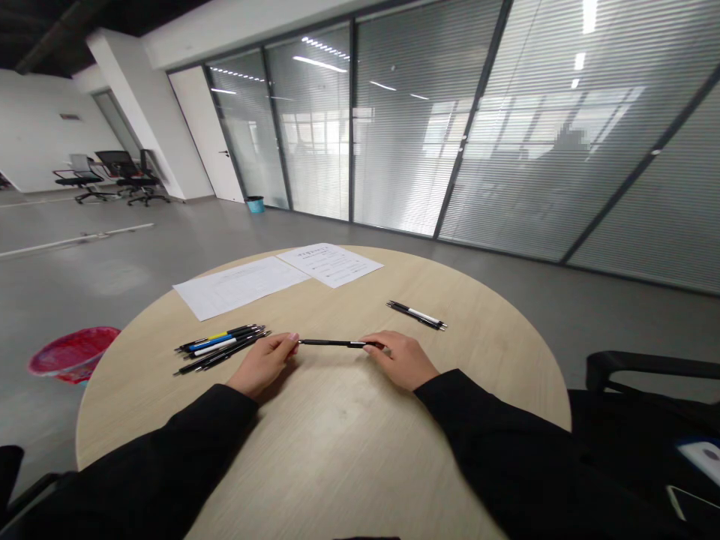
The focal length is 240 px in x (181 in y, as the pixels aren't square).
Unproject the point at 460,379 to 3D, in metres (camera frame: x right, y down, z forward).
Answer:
(0.149, 0.217, 0.366)

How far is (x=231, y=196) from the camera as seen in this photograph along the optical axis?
4.361 m

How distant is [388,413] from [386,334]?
0.141 m

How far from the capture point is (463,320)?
0.533 metres

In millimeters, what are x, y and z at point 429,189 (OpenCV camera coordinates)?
(1492, -2316, 5307)

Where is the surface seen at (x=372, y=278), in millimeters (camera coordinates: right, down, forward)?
(34, 31, 687)

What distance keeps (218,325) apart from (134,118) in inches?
218.14

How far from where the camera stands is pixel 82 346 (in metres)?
1.032

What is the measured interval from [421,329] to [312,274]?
357 millimetres

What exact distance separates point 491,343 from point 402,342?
225 millimetres

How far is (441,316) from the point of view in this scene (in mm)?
545

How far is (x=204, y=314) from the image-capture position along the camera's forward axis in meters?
0.514

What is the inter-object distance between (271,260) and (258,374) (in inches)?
20.83

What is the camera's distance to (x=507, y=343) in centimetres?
48.2

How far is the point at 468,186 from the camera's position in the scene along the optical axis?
12.350 ft

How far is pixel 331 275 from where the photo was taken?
0.689 metres

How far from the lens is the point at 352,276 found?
27.15 inches
